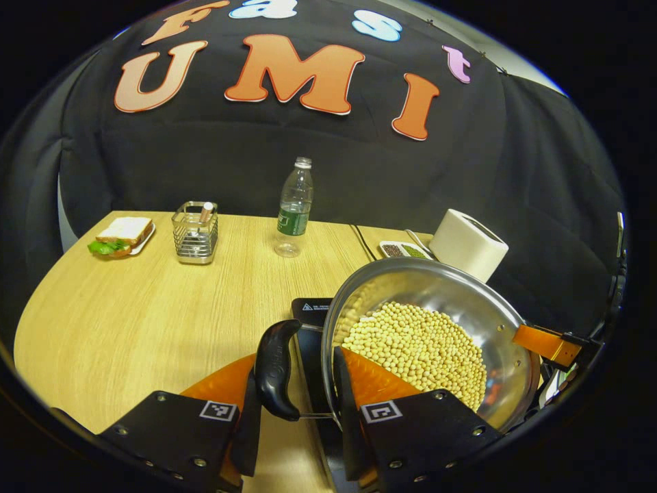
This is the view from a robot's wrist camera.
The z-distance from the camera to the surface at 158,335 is 0.212 m.
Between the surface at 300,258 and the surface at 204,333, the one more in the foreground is the surface at 204,333.
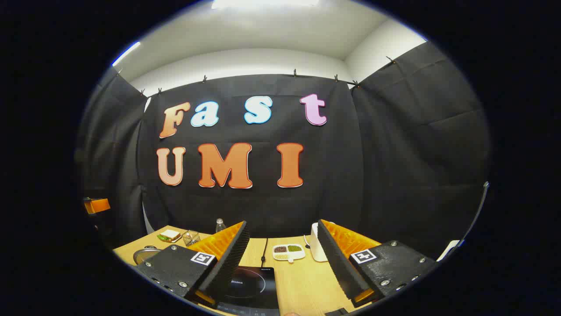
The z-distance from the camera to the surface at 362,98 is 0.930 m.
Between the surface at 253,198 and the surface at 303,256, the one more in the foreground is the surface at 303,256.
